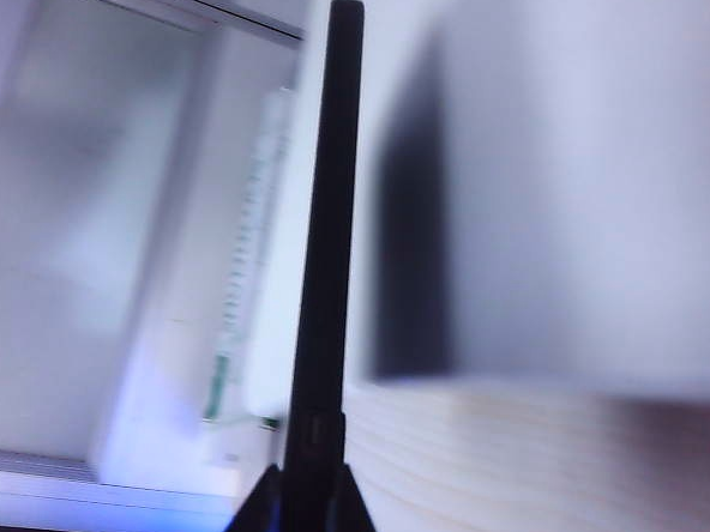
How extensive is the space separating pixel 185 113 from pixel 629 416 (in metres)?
0.64

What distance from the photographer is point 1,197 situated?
0.61 m

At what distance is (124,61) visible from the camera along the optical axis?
2.191 feet

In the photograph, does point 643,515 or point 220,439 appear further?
point 220,439

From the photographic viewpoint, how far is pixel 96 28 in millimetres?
658

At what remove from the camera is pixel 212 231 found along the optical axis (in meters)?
0.66

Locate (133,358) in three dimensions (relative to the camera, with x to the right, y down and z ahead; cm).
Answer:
(-24.2, 10.2, 60.5)

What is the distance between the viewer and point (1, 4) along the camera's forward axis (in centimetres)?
60.9

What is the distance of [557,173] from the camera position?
0.11m

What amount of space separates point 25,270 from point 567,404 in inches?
23.99

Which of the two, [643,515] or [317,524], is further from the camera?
[643,515]

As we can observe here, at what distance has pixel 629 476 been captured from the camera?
149 millimetres

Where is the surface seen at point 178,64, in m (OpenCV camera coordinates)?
(-0.222, -0.254, 0.688)

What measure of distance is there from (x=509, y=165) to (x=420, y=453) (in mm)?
175

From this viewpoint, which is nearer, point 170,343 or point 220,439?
point 220,439

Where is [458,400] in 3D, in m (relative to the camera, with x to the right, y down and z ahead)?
(0.046, 0.060, 0.242)

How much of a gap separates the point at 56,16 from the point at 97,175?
192 mm

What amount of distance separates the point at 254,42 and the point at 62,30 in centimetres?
22.2

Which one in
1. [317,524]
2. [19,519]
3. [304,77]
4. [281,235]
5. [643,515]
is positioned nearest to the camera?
[317,524]

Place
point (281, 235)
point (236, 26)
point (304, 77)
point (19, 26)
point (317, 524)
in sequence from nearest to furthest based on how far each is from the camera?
1. point (317, 524)
2. point (281, 235)
3. point (304, 77)
4. point (19, 26)
5. point (236, 26)

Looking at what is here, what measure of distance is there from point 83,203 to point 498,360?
0.63 meters

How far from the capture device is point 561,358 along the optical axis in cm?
10.2

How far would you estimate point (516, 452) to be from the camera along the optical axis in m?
0.20
